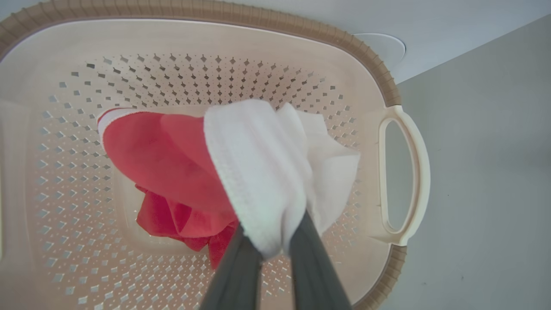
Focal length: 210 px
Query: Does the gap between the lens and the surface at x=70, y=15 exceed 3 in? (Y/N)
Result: Y
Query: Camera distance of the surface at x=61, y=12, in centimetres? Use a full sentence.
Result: The z-distance from the camera to the surface at x=61, y=12 is 13.2 cm.
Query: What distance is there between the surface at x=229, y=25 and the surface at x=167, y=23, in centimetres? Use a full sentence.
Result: The Euclidean distance from the surface at x=229, y=25 to the surface at x=167, y=23 measures 4.7 cm.
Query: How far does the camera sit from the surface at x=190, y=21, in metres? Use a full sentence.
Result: From where the picture was taken, the surface at x=190, y=21 is about 0.157 m away.
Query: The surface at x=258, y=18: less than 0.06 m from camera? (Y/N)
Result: N
